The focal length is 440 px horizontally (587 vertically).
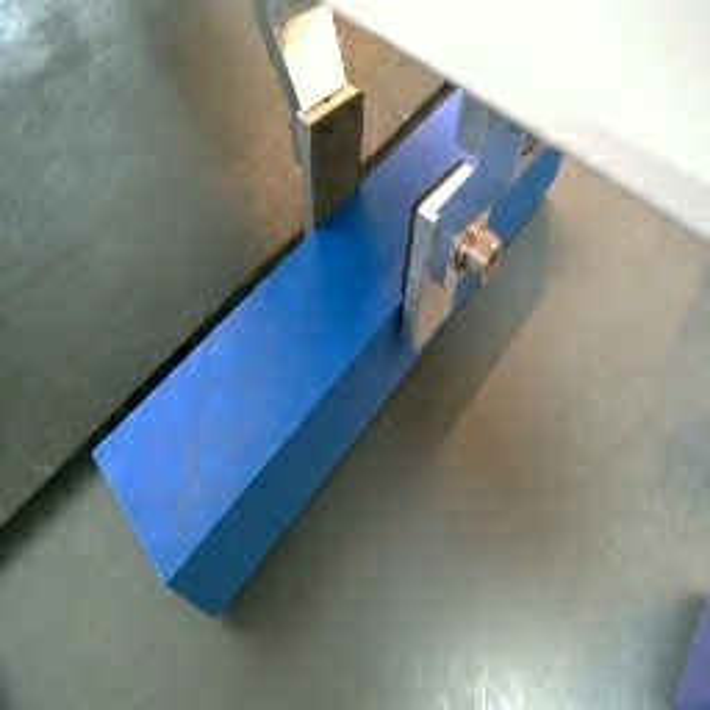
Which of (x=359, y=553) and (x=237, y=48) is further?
(x=237, y=48)

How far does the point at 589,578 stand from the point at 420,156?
0.434 feet

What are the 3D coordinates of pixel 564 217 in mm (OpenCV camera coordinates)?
(102, -49, 201)

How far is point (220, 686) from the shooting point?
0.414 ft

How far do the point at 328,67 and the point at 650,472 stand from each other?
15.1 cm

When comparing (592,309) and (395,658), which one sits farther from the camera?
(592,309)

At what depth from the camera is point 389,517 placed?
0.14m

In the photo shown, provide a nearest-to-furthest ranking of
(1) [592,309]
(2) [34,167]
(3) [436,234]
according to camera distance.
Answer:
(3) [436,234] → (2) [34,167] → (1) [592,309]

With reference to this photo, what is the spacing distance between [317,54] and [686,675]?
0.18 m

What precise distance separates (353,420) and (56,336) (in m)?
0.11

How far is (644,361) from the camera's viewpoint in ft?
0.54

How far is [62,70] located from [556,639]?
0.703 ft

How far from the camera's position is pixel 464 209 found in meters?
0.12

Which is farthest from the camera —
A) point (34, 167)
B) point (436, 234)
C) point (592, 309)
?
point (592, 309)

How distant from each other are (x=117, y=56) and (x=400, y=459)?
152mm

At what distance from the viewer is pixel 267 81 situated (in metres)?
0.19

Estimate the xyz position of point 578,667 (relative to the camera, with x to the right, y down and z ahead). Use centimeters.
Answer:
(6.7, 6.7, 12.4)

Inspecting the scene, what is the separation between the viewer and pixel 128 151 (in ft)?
0.53

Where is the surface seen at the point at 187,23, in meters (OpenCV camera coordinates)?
(-0.063, -0.100, 0.171)

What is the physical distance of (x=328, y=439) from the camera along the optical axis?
15.1 cm

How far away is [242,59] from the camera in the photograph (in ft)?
0.60

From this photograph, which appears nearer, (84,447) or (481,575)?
(481,575)

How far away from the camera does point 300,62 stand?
139mm
